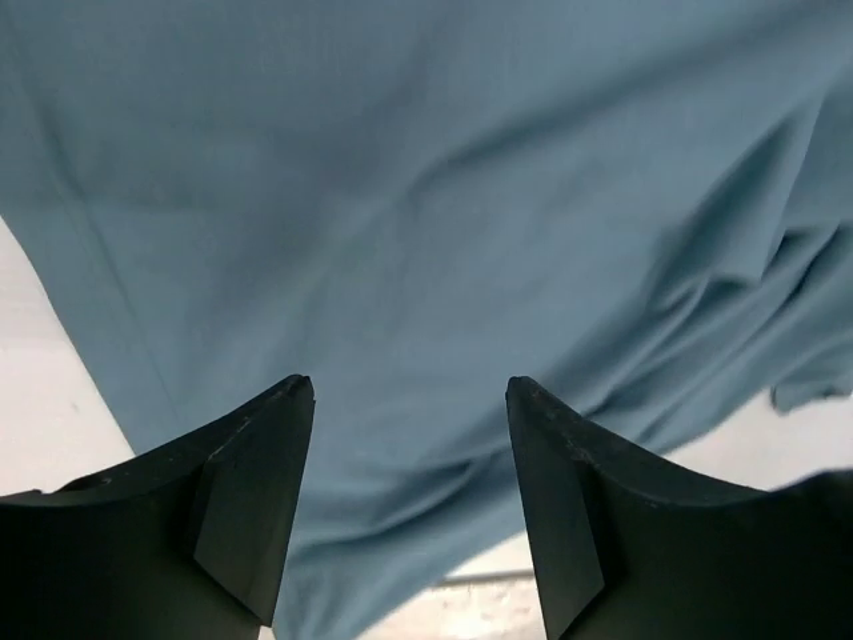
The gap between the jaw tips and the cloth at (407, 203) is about 7.9 cm.
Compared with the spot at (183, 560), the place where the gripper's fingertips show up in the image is higher.
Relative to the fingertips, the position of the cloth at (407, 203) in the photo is higher.
